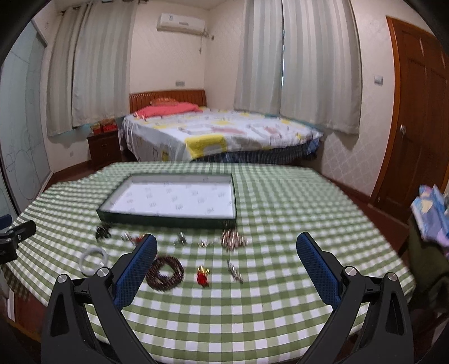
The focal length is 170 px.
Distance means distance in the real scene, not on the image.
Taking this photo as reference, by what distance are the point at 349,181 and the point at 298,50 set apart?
4.898 feet

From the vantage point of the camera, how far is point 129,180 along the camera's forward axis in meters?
0.49

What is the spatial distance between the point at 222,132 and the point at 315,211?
0.68 metres

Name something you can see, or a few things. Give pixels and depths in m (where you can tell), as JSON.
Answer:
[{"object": "gold brooch", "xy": [233, 240], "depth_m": 0.313}, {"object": "dark bead bracelet", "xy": [166, 270]}, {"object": "red charm", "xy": [203, 277], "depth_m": 0.236}, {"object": "wooden door", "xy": [416, 112]}, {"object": "bed", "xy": [219, 135], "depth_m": 0.844}]

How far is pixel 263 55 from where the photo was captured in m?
1.61

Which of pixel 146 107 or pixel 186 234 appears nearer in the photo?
pixel 186 234

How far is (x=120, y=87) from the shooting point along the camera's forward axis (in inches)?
71.02

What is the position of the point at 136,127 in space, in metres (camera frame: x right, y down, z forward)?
(-0.902, -0.603, 1.475)

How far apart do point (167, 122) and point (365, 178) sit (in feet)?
6.29

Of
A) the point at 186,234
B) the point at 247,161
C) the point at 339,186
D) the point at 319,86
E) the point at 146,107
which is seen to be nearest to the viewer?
the point at 186,234

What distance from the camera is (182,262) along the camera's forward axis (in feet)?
0.87

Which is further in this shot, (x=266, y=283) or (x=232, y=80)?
(x=232, y=80)

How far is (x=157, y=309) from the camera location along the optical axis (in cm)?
18.4

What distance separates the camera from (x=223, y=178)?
1.692 feet

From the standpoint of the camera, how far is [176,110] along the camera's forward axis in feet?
6.96

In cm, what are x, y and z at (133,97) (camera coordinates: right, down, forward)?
(-140.2, -136.1, 206.3)

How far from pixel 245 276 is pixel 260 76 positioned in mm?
2183

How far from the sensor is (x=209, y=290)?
0.22m
